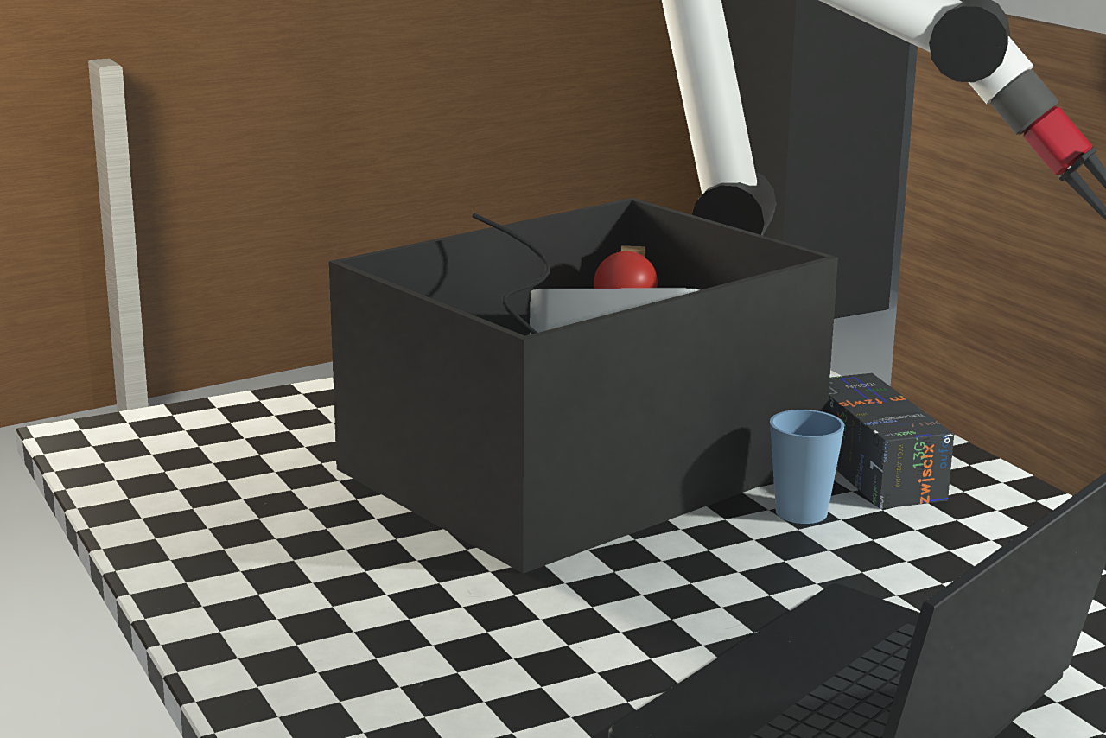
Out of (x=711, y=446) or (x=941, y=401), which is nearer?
(x=711, y=446)

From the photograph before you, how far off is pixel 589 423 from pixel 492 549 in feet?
0.482

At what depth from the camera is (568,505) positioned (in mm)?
1555

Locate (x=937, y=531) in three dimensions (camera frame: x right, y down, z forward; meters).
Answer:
(0.362, 0.153, 1.632)

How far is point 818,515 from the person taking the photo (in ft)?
5.396

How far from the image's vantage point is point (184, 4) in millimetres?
4017

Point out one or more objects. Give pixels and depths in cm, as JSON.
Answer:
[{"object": "box", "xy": [889, 443], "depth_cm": 165.4}]

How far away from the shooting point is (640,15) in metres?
4.740

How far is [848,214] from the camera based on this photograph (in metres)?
4.794

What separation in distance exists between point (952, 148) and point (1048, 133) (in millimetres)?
312

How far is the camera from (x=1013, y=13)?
456.9 cm

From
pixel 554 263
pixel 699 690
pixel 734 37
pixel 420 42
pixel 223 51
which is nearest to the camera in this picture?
pixel 699 690

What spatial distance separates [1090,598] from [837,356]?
327.5 cm

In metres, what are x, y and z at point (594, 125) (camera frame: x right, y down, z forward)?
(0.115, -0.669, 4.764)

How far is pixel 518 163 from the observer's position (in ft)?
15.288

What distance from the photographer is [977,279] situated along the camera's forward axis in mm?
2232

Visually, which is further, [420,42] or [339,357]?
[420,42]

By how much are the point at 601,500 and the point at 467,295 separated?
12.61 inches
